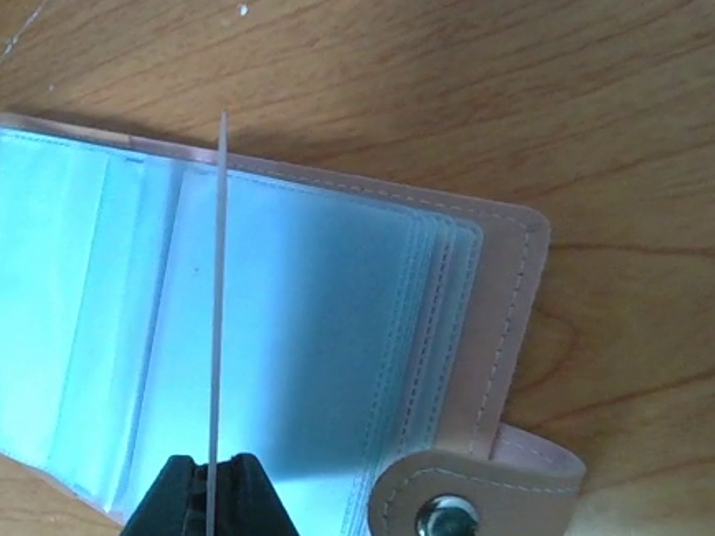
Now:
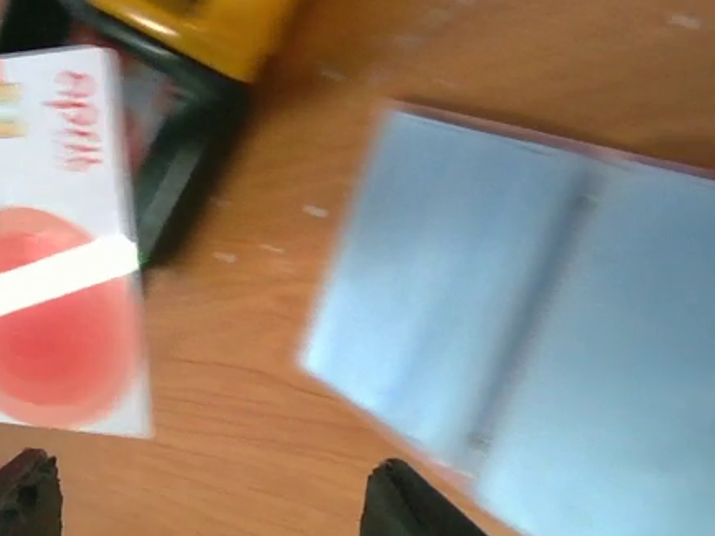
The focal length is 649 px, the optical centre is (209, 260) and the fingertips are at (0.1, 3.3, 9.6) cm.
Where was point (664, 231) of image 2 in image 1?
[245, 234]
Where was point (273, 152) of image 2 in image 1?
out of view
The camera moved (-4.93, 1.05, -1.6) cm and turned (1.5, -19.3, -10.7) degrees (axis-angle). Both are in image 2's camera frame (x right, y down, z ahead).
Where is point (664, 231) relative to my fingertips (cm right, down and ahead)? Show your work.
In image 1: (245, 234)
Lens distortion: small
With the camera's turn undone = (245, 234) rotated by (-1.5, 19.3, 10.7) degrees = (479, 279)
Parallax in x = 479 - 664 = -185 px
Pixels from centre = 479 - 209 = 270 px
Depth = (focal length · move right - pixels from centre · move ahead) / parallax = (649 · (-4.93) - 270 · (-1.6)) / (-185) = (-3199.57 - (-432)) / (-185) = -2767.57 / (-185) = 15.0 cm
Right of the camera ≈ 10.7 cm
Down from the camera ≈ -0.7 cm
From the fingertips = (right, down, depth) - fingertips = (10.7, -0.7, 15.0) - (0.1, 3.3, 9.6) = (10.6, -4.0, 5.4) cm
Is that point where the fingertips would close? no
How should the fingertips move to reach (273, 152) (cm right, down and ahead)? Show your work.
In image 1: out of view, so can't triangulate
Depth ≈ 27.8 cm
Right of the camera = (x - centre x) · depth / focal length = (273 - 209) · 27.8 / 649 = 2.7 cm
Down from the camera = (y - centre y) · depth / focal length = (152 - 260) · 27.8 / 649 = -4.6 cm
From the fingertips = (right, down, depth) - fingertips = (2.7, -4.6, 27.8) - (0.1, 3.3, 9.6) = (2.6, -7.9, 18.2) cm
Is that point where the fingertips would close? no
